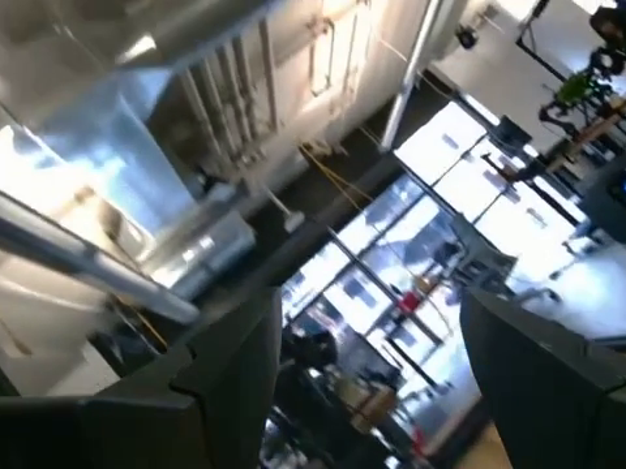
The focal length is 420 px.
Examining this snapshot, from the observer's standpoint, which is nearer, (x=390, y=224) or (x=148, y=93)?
(x=148, y=93)

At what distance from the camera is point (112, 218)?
12.071ft

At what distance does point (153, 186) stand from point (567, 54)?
13.766 ft

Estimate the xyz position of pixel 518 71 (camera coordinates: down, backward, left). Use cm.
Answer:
(-184.1, -458.6, -231.0)

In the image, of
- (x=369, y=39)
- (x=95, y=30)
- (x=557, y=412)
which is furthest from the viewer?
(x=369, y=39)

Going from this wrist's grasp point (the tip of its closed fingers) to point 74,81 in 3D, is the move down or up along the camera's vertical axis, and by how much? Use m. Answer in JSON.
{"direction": "up", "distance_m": 0.759}

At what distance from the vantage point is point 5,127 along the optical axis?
2073 millimetres

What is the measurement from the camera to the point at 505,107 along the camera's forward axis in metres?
4.657

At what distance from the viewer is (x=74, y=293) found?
3714 mm

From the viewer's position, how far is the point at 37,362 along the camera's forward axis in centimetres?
377.9

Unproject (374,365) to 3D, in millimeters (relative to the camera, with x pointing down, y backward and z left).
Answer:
(1508, -4858, -720)

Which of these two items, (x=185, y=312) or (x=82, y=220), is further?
(x=185, y=312)

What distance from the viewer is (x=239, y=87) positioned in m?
3.527

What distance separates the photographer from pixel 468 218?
16.075 feet

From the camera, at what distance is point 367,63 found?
15.129ft

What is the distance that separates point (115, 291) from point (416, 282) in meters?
3.184

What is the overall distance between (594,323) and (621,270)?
614 millimetres

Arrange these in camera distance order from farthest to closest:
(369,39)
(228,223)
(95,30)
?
1. (228,223)
2. (369,39)
3. (95,30)

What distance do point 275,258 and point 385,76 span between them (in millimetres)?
2590

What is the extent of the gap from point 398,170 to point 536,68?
1.878 metres

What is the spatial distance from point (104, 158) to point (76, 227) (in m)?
1.126

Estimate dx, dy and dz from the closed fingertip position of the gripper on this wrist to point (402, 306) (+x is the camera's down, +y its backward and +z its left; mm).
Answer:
(824, -4787, -1028)

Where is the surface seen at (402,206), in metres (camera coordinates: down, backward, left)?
(-0.341, -5.093, -1.089)

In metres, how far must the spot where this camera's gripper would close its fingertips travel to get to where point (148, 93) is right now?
2.587

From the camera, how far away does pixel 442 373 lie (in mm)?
4590

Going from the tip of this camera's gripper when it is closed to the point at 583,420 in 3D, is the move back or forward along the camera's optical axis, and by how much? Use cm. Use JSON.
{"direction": "back", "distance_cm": 4.6}

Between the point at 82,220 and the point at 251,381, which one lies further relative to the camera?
the point at 82,220
